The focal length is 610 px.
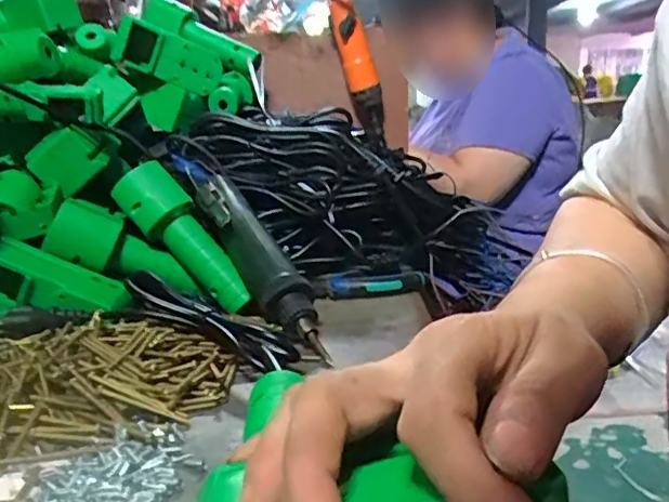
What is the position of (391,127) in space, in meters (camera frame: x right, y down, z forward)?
(0.079, -0.172, 0.846)

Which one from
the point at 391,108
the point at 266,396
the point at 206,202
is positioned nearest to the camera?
the point at 266,396

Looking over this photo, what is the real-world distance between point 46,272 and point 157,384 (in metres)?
0.16

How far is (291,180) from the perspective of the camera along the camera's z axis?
1.988ft

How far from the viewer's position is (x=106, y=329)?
424mm

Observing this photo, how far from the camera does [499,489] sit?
0.16 meters

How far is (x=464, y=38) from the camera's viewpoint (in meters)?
1.43

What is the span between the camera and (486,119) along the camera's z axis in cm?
125.1

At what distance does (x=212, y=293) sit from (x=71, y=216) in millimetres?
131

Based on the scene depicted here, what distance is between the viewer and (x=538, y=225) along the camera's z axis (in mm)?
1301

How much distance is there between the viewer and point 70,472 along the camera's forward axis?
29.4cm

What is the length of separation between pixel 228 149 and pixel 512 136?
0.76m

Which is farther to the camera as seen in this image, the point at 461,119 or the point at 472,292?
the point at 461,119

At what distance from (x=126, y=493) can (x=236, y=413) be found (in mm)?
91

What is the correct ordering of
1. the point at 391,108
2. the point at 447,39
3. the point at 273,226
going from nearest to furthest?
1. the point at 273,226
2. the point at 391,108
3. the point at 447,39

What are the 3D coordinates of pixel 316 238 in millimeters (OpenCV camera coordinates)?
(-18, -13, 619)

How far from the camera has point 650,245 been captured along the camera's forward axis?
34.6 cm

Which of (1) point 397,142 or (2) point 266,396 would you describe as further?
(1) point 397,142

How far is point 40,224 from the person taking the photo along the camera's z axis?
0.50 m

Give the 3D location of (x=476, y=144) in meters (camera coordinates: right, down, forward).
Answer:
(0.291, -0.218, 1.250)

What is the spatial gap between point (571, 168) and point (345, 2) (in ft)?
2.46

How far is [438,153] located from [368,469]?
1.18 metres

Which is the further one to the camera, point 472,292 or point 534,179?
point 534,179
